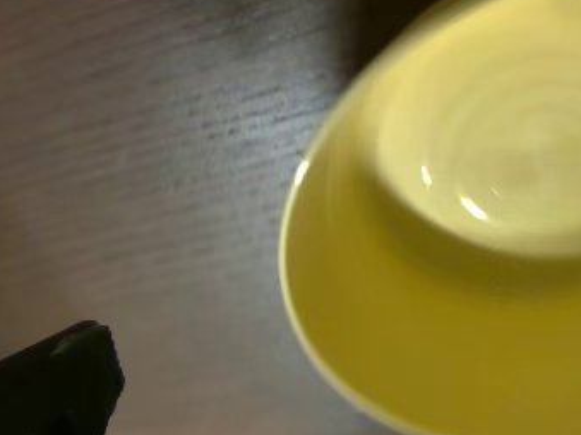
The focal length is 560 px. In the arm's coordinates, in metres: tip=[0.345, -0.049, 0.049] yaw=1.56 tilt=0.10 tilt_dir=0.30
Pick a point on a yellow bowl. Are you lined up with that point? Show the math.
Yellow bowl: pixel (475, 336)
Spot straight below the gripper: (367, 195)
Offset right in the image ≈ 0.029 m
Offset up in the image ≈ -0.039 m
Image right, in the arm's axes = (cos(yaw), sin(yaw)) = (cos(1.56), sin(1.56)) = (0.011, 1.000)
Image up, in the arm's axes = (-sin(yaw), cos(yaw)) = (-1.000, 0.011)
Move = offset right * image right + offset up * image up = 0.029 * (0.011, 1.000) + (-0.039) * (-1.000, 0.011) = (0.039, 0.029) m
New position = tip + move = (0.345, -0.049) + (0.039, 0.029) = (0.384, -0.020) m
Length of the move = sqrt(0.039^2 + 0.029^2) = 0.049 m
Lined up (within 0.02 m)? 0.049 >= 0.02, so no
